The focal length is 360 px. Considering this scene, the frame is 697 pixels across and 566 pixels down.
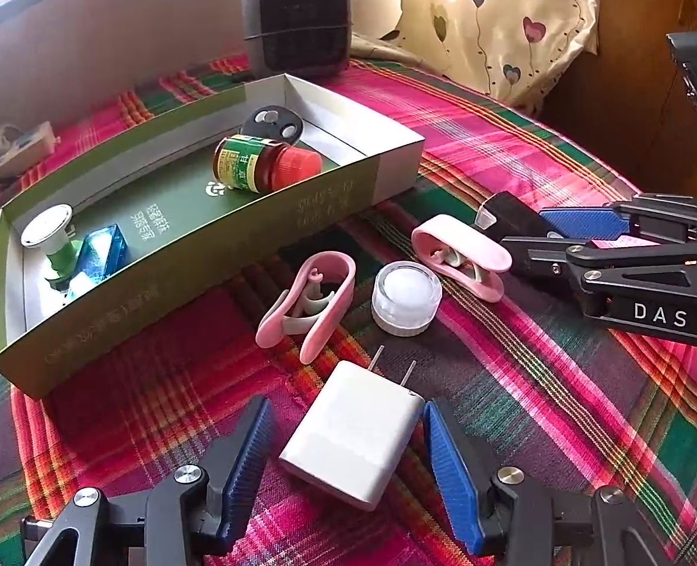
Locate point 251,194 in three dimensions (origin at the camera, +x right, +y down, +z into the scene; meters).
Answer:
(-0.056, -0.052, 0.201)

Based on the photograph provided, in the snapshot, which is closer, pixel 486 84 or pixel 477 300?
pixel 477 300

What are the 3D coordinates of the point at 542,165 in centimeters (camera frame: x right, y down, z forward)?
(16.1, -10.1, 25.8)

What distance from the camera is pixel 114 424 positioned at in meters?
0.112

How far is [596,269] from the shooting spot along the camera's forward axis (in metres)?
0.117

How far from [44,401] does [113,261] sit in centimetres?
7.7

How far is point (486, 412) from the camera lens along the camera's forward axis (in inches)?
4.93

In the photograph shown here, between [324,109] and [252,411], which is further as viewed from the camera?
[324,109]

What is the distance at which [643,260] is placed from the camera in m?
0.103

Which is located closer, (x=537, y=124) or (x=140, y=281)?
(x=140, y=281)

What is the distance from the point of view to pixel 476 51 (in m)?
0.476

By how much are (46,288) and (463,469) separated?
21.9cm

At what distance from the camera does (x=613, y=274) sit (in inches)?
3.97

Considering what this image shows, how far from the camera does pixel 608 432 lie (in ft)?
0.383

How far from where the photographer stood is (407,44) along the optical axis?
530 millimetres

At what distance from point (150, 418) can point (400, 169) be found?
0.575ft

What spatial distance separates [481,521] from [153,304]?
0.459 feet

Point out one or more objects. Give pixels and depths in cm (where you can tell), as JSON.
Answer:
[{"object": "small clear jar", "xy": [406, 297]}, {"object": "green box", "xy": [172, 291], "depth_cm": 13.9}, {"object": "red-capped bottle", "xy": [266, 163], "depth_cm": 17.8}, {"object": "white charger", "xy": [353, 434], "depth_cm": 9.9}]
